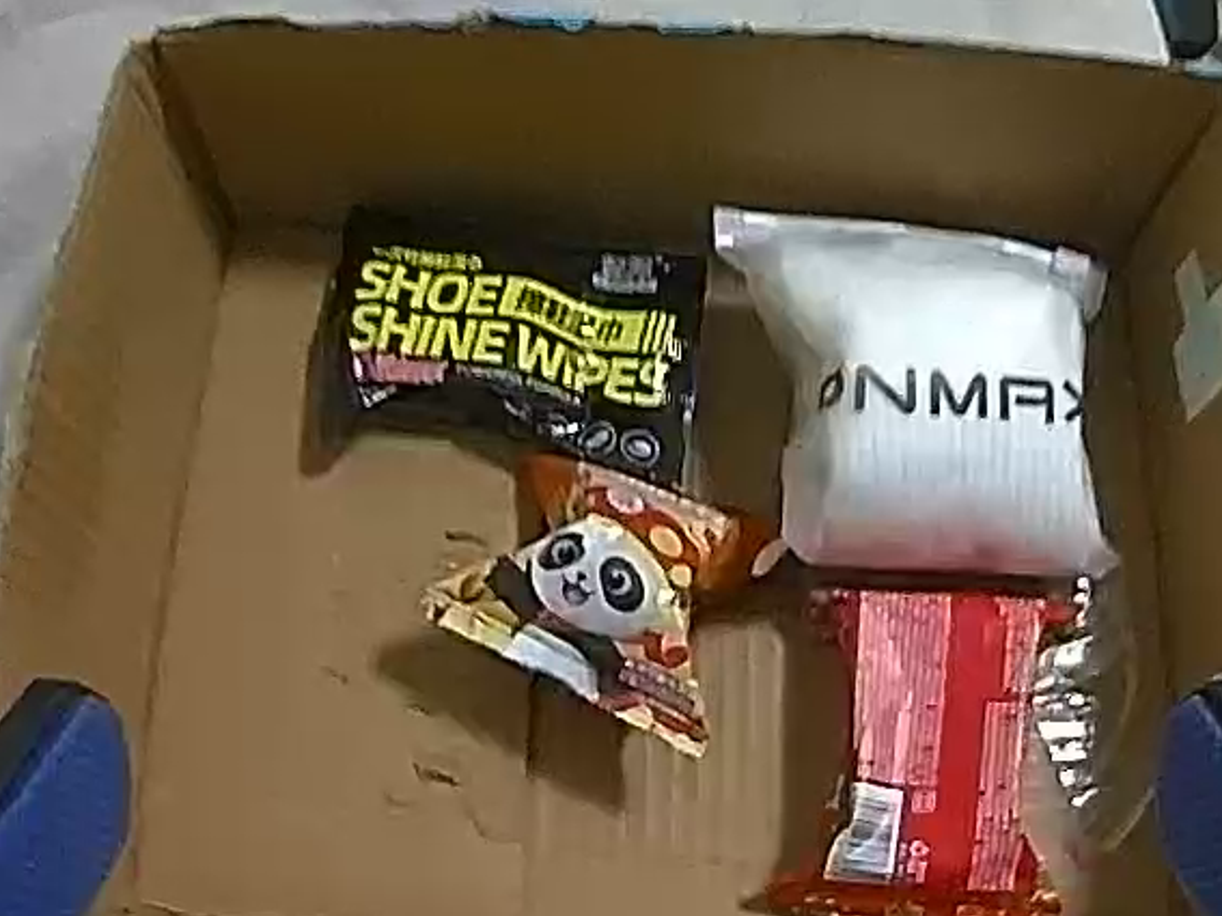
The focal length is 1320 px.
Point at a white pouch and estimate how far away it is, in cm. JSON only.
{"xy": [932, 401], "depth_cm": 36.5}
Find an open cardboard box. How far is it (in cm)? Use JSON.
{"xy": [113, 401], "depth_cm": 35.9}
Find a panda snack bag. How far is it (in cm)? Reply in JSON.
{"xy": [593, 595], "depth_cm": 35.1}
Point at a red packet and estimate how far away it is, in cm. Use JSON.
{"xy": [932, 753], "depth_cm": 34.6}
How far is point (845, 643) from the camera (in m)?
0.37
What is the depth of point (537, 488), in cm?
40.1
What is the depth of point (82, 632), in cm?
33.3
